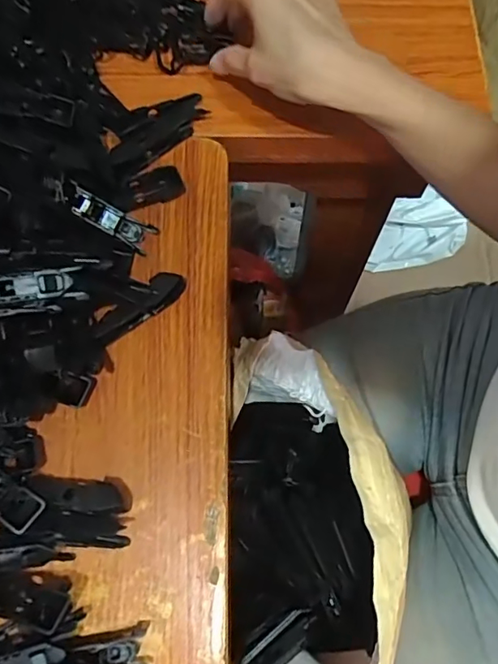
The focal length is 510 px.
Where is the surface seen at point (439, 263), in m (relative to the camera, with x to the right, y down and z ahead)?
(0.368, -0.129, 0.951)

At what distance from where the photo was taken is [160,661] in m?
0.274

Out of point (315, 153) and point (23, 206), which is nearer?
point (23, 206)

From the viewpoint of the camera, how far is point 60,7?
369 millimetres

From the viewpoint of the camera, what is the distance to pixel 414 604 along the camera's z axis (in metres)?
0.378

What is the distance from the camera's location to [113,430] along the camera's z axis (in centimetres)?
31.3

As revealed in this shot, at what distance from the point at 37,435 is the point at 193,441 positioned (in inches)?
3.61

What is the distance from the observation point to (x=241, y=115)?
0.381 meters

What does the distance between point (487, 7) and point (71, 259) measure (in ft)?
2.699

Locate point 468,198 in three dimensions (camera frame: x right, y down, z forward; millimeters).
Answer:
(153, -91, 342)

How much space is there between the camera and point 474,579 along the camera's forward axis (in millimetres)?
371

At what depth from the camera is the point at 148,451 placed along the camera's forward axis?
0.308 metres

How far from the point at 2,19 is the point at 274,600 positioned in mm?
458

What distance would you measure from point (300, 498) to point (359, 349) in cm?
14.0

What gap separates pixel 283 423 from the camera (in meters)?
0.418

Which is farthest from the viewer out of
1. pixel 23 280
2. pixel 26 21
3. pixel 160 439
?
pixel 26 21

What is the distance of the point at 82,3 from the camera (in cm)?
36.9

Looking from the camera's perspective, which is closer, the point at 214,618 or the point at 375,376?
the point at 214,618

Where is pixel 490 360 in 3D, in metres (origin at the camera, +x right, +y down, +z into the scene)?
(0.189, 0.024, 0.381)

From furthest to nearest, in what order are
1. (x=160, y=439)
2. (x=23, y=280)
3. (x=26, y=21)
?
(x=26, y=21), (x=160, y=439), (x=23, y=280)

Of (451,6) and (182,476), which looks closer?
(182,476)

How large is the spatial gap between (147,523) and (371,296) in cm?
77.6

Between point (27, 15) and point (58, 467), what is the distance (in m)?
0.307
